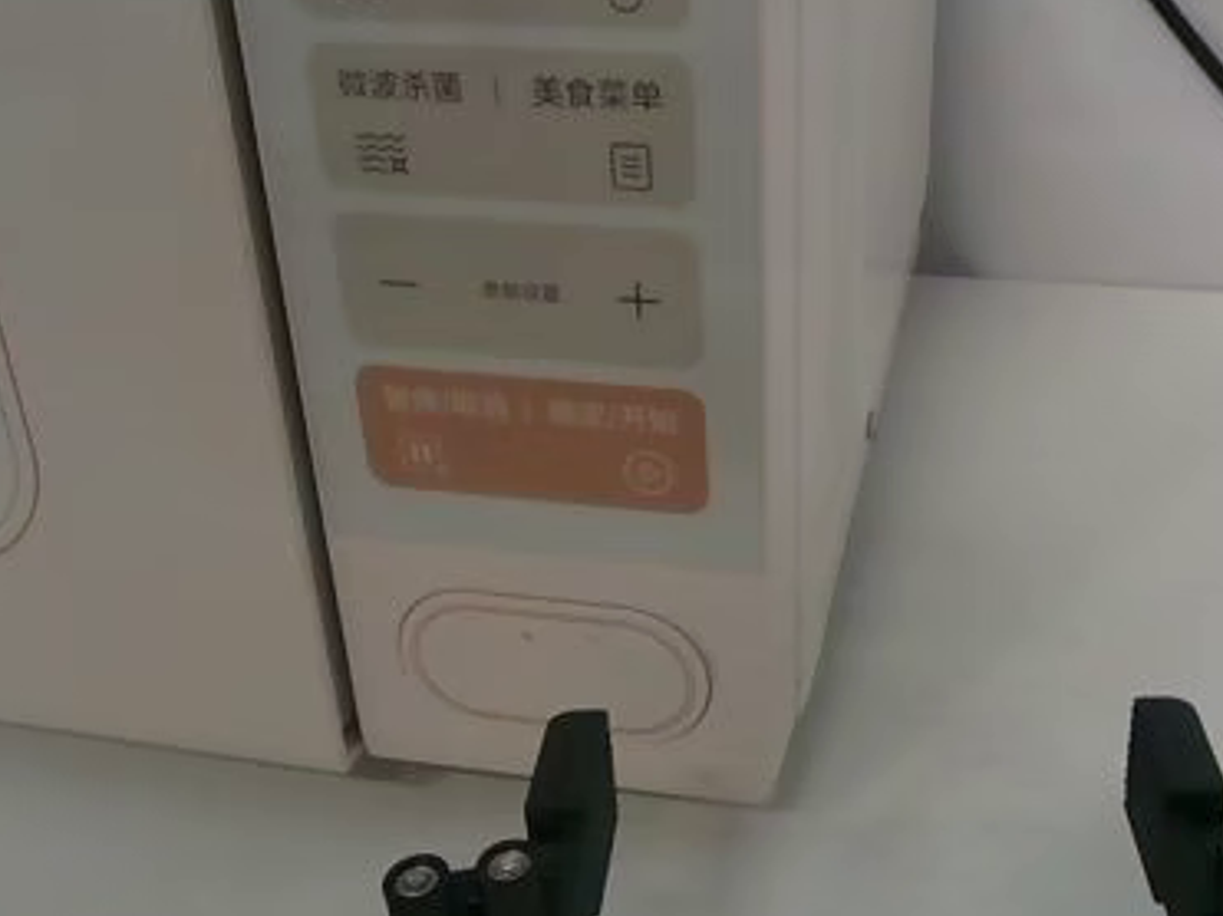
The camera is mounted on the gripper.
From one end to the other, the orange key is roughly 5.8 cm.
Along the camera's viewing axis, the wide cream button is 23.1 cm out.
